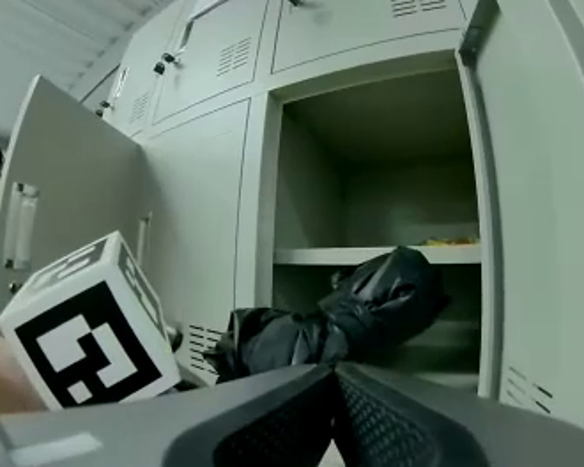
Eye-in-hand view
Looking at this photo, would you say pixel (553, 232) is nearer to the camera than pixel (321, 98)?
yes
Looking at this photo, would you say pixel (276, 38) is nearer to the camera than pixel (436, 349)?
yes
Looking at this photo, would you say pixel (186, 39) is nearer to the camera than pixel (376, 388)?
no
